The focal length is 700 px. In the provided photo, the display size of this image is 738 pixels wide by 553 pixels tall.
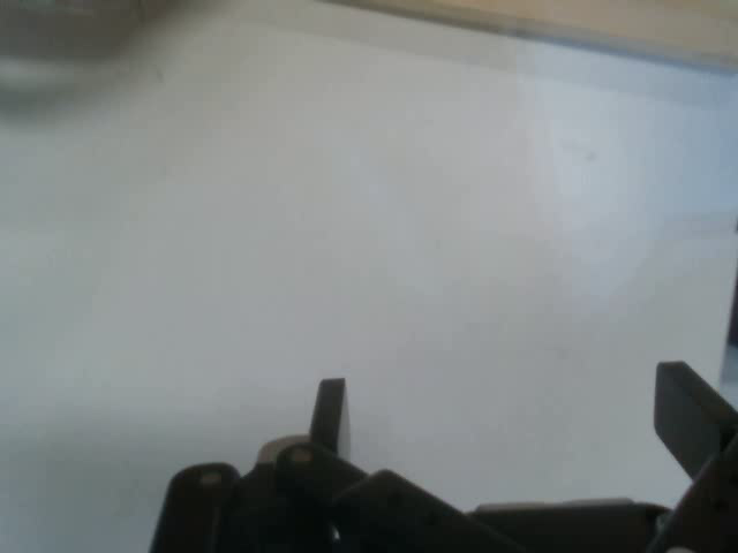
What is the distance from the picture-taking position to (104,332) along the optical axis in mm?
362

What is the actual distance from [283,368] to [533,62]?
21.3 cm

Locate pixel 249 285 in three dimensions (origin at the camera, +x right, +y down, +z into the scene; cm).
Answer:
(-6.3, 0.5, 36.8)

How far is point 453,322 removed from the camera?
1.243ft

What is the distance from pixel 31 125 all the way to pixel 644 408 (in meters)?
0.36

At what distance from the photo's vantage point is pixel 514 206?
38.1 centimetres

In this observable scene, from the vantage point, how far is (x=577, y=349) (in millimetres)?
385

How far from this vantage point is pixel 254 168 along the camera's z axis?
1.206 ft

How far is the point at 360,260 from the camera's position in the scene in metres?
0.37

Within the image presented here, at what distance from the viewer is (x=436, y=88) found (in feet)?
1.23

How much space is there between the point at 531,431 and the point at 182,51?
274 mm

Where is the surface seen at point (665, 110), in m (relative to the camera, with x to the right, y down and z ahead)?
(0.163, -0.091, 0.388)

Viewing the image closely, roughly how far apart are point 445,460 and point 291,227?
0.15 meters

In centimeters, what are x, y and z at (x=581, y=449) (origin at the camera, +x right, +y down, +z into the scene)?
(11.6, 9.6, 38.6)

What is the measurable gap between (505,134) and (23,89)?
25.0 cm

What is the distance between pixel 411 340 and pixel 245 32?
0.18 m

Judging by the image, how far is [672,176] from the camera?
38.9 cm

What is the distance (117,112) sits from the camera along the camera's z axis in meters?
0.36
